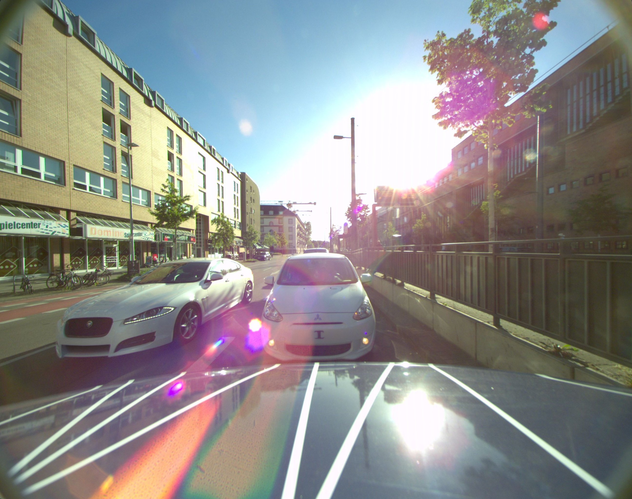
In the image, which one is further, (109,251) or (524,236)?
(524,236)

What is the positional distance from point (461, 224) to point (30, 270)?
55216mm

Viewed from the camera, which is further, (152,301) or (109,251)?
(109,251)

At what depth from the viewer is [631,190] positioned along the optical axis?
19.1 meters

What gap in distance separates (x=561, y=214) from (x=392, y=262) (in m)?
31.5

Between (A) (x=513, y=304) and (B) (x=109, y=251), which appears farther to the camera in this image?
(B) (x=109, y=251)

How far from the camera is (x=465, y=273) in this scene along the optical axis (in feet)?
9.70

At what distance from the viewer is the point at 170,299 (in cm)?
388

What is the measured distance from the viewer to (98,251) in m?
18.4

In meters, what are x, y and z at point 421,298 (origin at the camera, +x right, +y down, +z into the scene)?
(1.97, 0.87, 4.19)

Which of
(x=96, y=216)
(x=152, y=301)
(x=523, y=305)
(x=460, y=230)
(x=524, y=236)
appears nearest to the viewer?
(x=523, y=305)

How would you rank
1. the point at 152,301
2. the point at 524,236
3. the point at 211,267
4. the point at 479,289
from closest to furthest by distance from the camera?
1. the point at 479,289
2. the point at 152,301
3. the point at 211,267
4. the point at 524,236

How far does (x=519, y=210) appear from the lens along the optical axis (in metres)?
29.8

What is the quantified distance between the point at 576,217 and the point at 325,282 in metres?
28.3

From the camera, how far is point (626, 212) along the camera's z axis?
19396 millimetres

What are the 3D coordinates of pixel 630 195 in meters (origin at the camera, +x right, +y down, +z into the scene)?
(27.05, -4.89, 19.14)

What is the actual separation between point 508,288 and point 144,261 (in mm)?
28742

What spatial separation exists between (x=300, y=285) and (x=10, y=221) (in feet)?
59.9

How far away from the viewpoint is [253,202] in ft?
189

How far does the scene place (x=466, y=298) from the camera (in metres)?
2.96

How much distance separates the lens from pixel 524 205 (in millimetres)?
29038

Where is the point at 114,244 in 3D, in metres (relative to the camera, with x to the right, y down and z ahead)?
(-18.27, -0.67, 20.00)

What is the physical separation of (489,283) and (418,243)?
6175 cm
